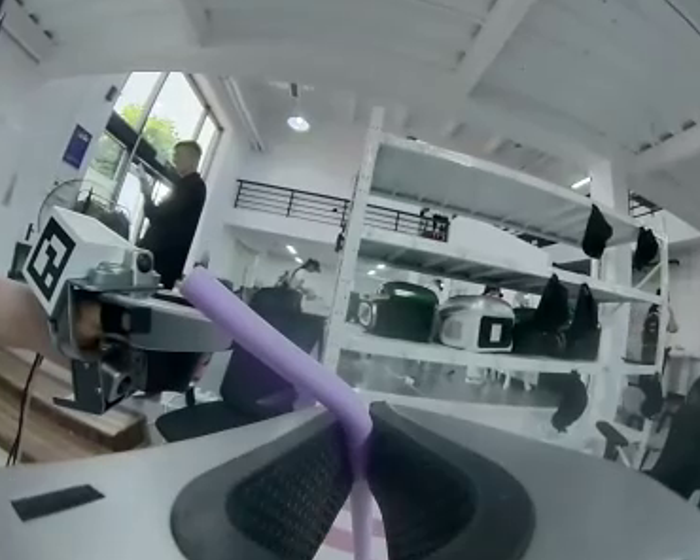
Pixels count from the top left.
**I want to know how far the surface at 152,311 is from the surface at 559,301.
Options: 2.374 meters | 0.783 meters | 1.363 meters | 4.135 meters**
1.363 meters

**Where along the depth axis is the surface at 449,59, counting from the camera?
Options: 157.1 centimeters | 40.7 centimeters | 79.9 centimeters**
157.1 centimeters

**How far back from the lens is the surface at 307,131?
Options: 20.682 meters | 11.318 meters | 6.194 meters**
6.194 meters

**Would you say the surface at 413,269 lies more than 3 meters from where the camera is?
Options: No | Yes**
No

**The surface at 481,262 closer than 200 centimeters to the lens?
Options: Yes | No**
Yes

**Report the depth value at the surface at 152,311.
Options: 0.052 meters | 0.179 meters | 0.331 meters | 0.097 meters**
0.179 meters

